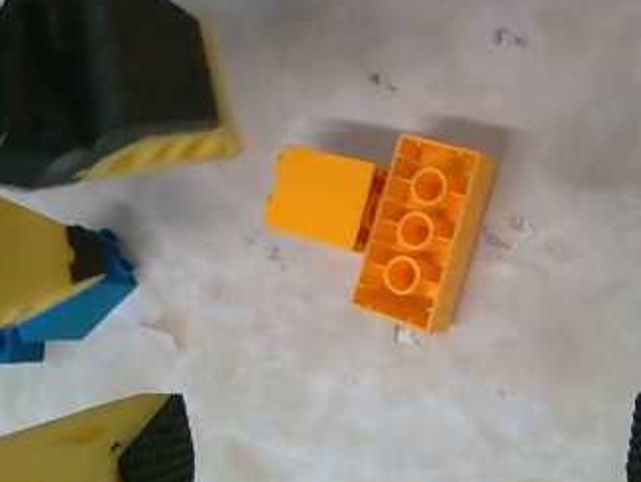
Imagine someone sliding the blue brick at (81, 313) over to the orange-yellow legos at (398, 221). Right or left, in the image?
right
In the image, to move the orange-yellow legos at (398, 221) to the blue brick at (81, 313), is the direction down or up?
down
